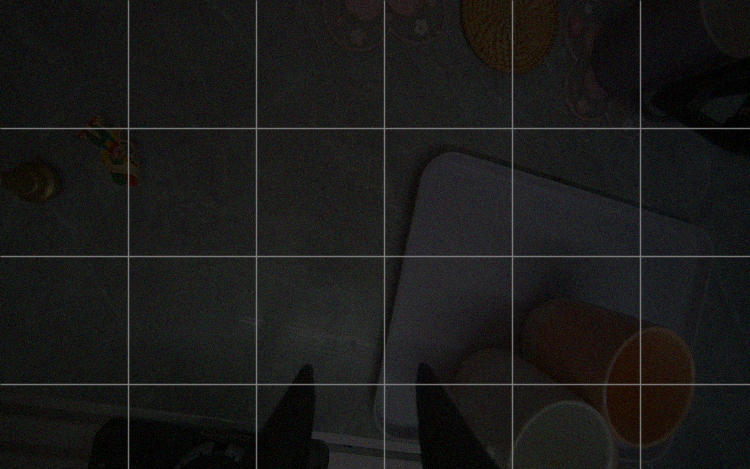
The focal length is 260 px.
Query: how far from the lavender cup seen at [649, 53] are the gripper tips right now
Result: 14.0 inches
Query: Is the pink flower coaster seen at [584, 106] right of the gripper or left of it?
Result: right
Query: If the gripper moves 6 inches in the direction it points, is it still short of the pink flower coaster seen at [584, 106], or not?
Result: yes
